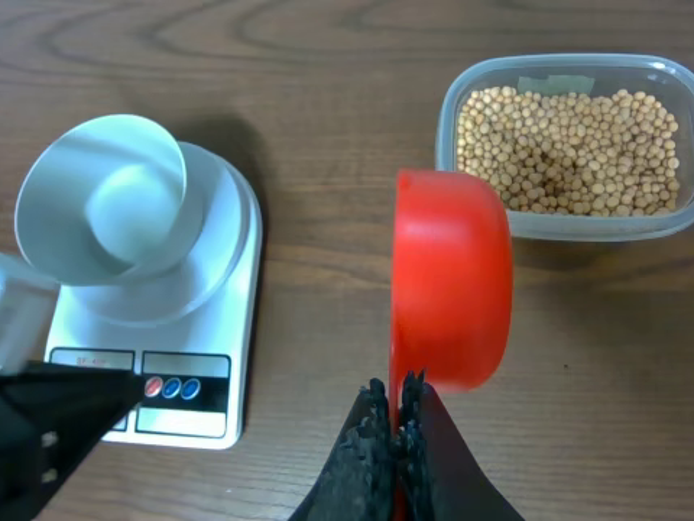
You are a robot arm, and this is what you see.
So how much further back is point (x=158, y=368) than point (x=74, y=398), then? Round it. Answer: The depth gap between point (x=74, y=398) and the farther point (x=158, y=368) is 10 centimetres.
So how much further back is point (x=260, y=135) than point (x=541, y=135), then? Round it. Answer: The depth gap between point (x=541, y=135) and the farther point (x=260, y=135) is 11 centimetres.
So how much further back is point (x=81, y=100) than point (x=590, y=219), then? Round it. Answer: The depth gap between point (x=590, y=219) and the farther point (x=81, y=100) is 20 centimetres.
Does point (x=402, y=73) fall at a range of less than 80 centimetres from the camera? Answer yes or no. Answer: Yes.
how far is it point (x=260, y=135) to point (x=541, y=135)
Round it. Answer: The vector from point (x=260, y=135) to point (x=541, y=135) has a length of 23 centimetres.
